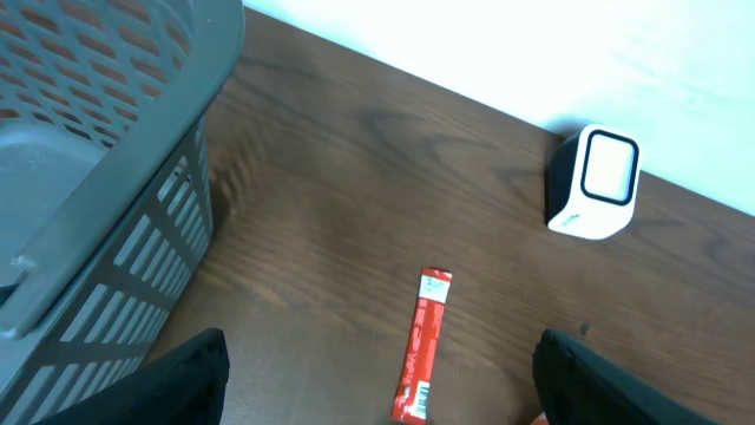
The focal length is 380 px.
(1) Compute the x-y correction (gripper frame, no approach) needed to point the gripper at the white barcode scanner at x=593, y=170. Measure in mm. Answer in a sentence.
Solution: It's 253 mm to the right and 82 mm down in the gripper's frame.
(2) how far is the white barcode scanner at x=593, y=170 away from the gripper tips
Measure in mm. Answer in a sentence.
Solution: The Euclidean distance from the gripper fingertips to the white barcode scanner at x=593, y=170 is 448 mm.
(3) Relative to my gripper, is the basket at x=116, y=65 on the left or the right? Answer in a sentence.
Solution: Aligning the TCP with the basket at x=116, y=65 requires a shift to the left.
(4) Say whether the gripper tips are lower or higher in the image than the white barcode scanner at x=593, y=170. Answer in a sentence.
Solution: The gripper tips are lower in the image.
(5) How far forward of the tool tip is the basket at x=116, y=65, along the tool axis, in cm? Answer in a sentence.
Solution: In the gripper's forward direction, the gap from the tips to the basket at x=116, y=65 measures 19.4 cm.
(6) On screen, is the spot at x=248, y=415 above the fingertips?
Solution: No.
